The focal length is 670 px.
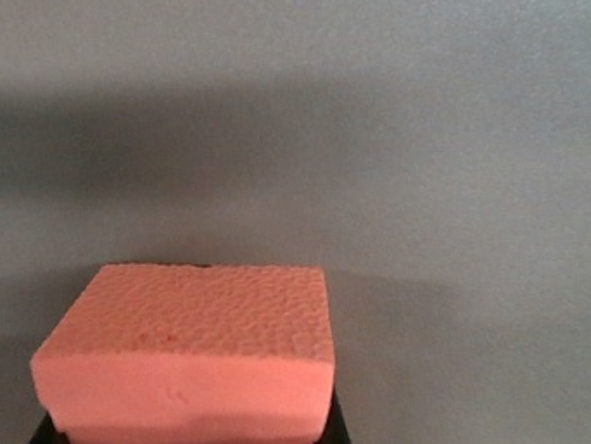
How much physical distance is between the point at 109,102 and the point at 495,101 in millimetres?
97

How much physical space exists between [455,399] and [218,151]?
9.3cm

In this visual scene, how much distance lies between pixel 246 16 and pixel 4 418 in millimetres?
142

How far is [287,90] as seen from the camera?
165 mm

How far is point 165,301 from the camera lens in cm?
15.3

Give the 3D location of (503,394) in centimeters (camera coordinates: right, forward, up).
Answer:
(5.5, 18.7, -4.6)

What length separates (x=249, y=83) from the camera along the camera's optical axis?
0.543 ft

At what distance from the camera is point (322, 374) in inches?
5.00

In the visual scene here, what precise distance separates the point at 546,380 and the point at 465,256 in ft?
0.134

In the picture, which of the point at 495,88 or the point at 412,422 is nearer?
the point at 495,88

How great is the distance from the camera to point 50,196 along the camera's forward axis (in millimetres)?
179

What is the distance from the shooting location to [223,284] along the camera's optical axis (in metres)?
0.163

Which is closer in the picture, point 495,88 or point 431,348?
point 495,88

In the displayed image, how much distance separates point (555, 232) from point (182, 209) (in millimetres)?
95

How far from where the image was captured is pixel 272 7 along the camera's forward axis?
6.29 inches

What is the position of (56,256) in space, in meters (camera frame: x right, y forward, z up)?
(-0.067, 0.185, -0.010)

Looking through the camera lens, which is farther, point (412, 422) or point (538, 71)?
point (412, 422)

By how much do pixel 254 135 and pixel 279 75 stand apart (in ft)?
0.054

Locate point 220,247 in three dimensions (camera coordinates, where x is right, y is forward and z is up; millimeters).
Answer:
(-20, 180, -7)

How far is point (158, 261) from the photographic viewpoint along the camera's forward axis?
0.182 meters

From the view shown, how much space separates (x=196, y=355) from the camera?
4.97 inches
